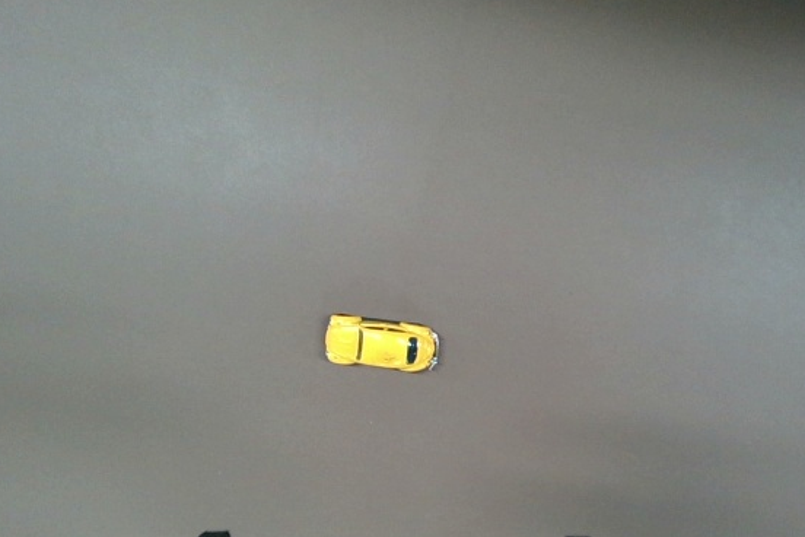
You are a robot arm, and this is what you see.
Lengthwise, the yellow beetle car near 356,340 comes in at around 10.8 cm.
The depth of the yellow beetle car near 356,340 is 53.1 cm.
